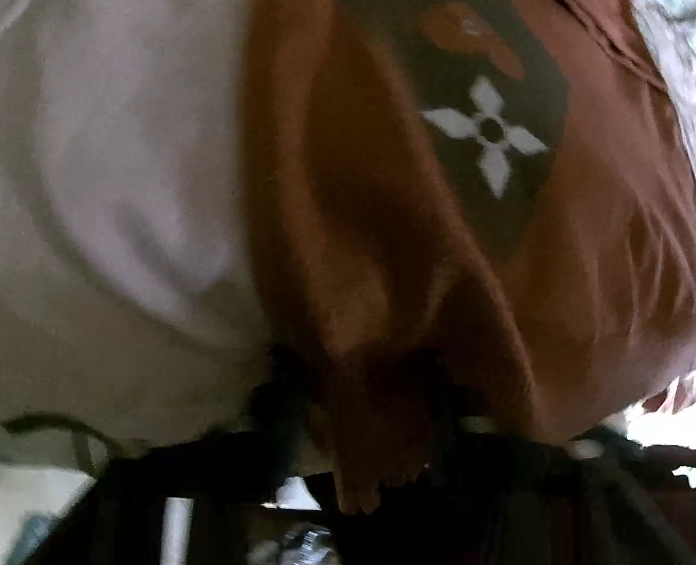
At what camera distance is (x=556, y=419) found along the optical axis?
165 mm

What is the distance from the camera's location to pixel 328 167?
0.380ft

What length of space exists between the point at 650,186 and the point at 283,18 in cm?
30.8

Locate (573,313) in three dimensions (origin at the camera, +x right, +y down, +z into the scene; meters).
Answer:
(0.120, 0.018, 0.164)

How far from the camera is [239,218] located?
10.8 centimetres

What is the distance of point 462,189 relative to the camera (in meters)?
0.145

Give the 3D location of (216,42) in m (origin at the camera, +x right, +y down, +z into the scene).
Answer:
(-0.052, -0.091, 0.109)

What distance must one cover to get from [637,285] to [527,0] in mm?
228

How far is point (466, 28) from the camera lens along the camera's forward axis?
0.490 ft

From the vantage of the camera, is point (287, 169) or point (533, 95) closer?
point (287, 169)

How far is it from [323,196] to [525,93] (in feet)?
0.459

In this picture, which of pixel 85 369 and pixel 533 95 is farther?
pixel 533 95

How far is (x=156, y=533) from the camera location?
0.048 m

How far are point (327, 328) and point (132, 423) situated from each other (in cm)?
7.3

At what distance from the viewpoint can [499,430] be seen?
7.7cm

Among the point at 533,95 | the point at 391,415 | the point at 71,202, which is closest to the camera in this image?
the point at 71,202

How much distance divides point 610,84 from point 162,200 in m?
0.346

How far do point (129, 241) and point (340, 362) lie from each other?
0.251 ft

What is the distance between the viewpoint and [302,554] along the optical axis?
36.8 cm

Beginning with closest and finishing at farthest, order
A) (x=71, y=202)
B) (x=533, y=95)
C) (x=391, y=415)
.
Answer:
(x=71, y=202) → (x=391, y=415) → (x=533, y=95)

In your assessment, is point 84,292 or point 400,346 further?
point 400,346

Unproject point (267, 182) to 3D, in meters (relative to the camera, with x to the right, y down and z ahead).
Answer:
(-0.026, -0.032, 0.109)

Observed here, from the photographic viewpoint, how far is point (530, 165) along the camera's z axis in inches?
6.28
